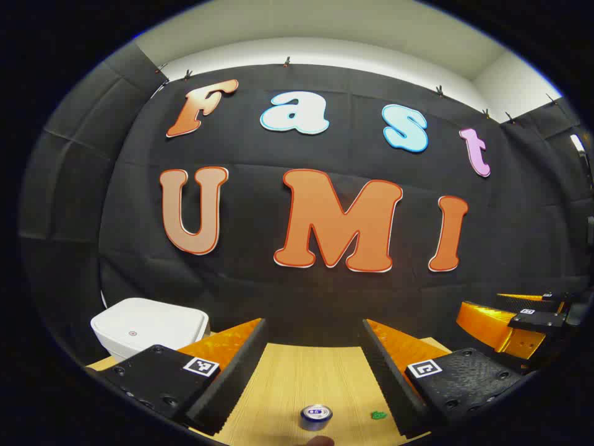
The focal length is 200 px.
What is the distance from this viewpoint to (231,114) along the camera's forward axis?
2.230 feet

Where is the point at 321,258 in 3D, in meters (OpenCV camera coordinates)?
(0.079, 0.132, 0.633)

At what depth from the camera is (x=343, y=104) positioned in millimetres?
654

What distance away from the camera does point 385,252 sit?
0.590m

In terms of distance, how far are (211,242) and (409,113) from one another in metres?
0.965

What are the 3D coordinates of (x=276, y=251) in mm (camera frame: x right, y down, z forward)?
(-69, 105, 644)

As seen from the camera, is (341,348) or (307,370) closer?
(307,370)

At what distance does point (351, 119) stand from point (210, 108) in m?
0.619

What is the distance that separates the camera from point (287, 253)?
0.628m

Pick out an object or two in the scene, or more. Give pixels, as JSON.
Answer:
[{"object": "wooden table", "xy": [301, 378]}, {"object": "pop can", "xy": [316, 417]}, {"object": "white garbage bin", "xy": [149, 328]}]

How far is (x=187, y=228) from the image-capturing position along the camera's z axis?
2.200 feet

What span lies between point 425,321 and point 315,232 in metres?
0.588

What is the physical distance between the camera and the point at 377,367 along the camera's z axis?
8.5 cm

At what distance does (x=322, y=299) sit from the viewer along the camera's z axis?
0.636m

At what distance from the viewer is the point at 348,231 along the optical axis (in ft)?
1.996

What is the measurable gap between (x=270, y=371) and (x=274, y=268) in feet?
1.481
